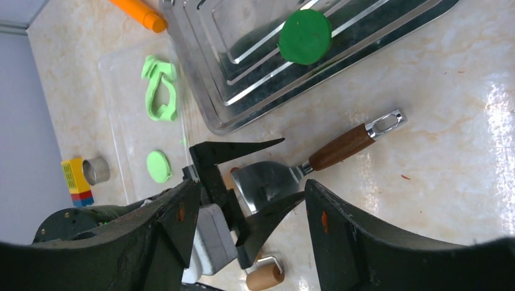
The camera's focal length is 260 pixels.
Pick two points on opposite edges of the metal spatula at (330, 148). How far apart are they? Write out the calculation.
Physical span ≈ 21.9 cm
Edges: (241, 193), (402, 113)
Span in pixels = √((402 - 241)² + (193 - 113)²) = 180 px
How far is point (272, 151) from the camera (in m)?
0.365
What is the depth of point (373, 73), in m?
0.274
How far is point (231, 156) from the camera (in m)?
0.256
